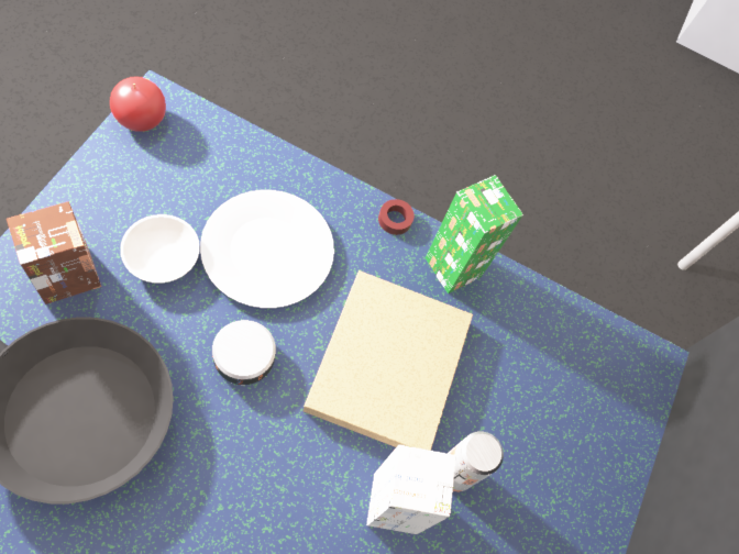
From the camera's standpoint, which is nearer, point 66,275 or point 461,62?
point 66,275

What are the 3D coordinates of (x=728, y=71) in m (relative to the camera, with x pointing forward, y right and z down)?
(2.353, 1.143, -0.653)

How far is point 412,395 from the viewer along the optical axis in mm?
1032

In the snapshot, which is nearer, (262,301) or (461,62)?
(262,301)

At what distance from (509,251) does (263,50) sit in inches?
35.21

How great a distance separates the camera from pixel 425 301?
1095 millimetres

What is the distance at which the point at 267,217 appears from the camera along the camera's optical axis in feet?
3.753

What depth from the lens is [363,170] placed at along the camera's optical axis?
199.0 centimetres

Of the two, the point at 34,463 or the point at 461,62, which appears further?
the point at 461,62

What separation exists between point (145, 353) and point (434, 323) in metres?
0.404

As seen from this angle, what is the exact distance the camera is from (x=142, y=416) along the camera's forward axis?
992 mm

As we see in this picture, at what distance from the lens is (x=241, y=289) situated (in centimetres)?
107.9

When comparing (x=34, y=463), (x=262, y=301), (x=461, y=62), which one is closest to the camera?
(x=34, y=463)

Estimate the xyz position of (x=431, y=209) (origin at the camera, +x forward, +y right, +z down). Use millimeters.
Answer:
(1971, 165, -179)

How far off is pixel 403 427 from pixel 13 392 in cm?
51.3

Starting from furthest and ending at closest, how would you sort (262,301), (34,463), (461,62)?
(461,62)
(262,301)
(34,463)

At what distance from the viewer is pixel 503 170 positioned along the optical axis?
2.058 metres

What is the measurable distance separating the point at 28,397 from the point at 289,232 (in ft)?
1.394

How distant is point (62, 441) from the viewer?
96.4cm

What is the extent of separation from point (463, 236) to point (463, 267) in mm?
57

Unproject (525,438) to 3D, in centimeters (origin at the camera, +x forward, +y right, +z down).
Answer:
(106.1, 22.2, 23.0)

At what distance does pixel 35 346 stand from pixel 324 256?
1.356ft

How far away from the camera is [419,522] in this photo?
0.891 m
